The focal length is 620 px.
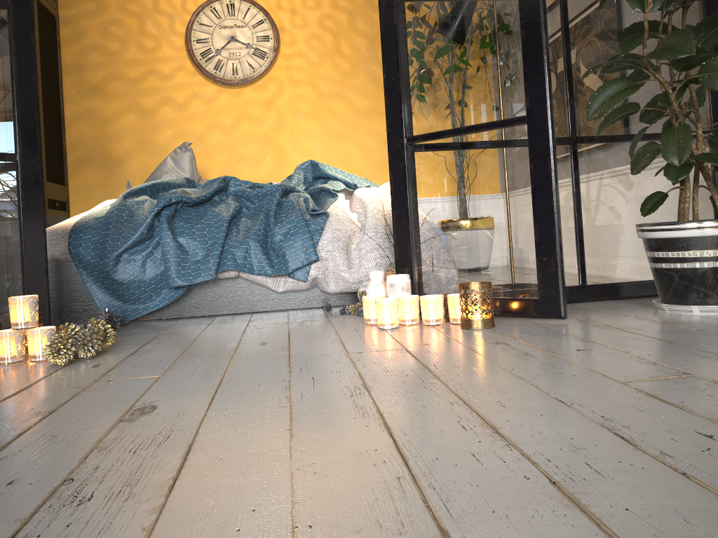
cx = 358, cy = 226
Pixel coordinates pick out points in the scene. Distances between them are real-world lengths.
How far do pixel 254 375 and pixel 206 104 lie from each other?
3797mm

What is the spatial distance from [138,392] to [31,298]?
69 cm

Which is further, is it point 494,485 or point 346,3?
point 346,3

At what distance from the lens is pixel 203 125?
4888 millimetres

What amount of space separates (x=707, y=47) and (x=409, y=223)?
1.24 metres

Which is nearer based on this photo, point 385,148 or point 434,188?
point 434,188

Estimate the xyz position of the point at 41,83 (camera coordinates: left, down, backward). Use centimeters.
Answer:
(221, -100, -431)

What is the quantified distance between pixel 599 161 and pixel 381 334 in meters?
1.18

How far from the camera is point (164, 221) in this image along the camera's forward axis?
104 inches

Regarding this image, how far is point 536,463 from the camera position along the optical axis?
32.0 inches

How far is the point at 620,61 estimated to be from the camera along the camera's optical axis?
2.09 meters

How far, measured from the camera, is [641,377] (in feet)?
4.02

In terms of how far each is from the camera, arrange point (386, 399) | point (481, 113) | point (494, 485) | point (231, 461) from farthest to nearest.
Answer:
1. point (481, 113)
2. point (386, 399)
3. point (231, 461)
4. point (494, 485)

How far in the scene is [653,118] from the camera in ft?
7.37

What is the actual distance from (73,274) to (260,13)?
296 cm

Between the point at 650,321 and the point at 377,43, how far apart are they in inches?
147

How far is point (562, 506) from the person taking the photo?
2.24 feet

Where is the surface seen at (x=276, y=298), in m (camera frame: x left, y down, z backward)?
(0.37, 0.32, -2.78)

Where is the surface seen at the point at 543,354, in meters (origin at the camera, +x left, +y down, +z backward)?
(-0.45, 0.31, -1.51)

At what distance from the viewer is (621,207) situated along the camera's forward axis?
2460 mm

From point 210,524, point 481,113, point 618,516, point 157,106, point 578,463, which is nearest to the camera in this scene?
point 618,516

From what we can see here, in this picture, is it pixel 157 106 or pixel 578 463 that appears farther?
pixel 157 106

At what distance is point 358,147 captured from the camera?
5.03m
